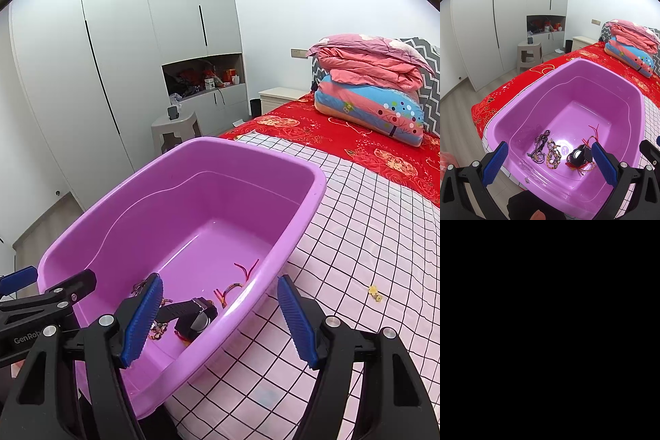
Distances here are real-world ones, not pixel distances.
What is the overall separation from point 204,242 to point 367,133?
973mm

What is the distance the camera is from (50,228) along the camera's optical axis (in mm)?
1423

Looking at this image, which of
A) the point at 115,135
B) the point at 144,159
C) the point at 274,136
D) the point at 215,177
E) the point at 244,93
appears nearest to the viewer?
the point at 215,177

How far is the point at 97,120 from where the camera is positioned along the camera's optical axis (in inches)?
45.35

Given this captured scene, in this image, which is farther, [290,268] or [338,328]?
[290,268]

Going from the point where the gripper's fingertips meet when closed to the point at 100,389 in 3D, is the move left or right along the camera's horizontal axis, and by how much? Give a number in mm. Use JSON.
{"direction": "left", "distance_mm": 39}

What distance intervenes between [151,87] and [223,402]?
1.79 meters

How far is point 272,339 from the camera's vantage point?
0.900 ft

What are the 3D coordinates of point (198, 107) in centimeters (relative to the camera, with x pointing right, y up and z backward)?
(-20.6, 106.0, -173.9)

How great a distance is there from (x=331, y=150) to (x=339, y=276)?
518mm

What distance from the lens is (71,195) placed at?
1693 millimetres

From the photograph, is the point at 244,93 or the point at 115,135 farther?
the point at 244,93

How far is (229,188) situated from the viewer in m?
0.38

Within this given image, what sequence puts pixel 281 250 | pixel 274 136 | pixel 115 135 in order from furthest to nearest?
pixel 115 135 > pixel 274 136 > pixel 281 250

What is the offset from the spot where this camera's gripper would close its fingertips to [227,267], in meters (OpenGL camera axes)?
(0.013, -0.046, -0.250)

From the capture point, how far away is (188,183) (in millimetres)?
383

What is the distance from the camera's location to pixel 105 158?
1.34m

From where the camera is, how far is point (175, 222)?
1.293 ft

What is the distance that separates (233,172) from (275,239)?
14.3cm

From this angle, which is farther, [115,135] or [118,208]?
[115,135]

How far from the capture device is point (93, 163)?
1.29 m

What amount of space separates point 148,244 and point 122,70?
1.45 meters

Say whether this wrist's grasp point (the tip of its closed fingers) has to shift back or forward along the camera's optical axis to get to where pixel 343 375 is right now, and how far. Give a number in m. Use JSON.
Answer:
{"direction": "back", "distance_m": 0.082}

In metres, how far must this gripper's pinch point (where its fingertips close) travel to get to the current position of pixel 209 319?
0.19

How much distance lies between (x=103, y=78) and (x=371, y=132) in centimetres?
166.6

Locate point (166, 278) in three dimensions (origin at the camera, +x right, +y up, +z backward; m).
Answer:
(-0.102, -0.111, -0.377)

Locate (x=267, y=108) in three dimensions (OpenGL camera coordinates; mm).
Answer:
(431, 1011, -1651)
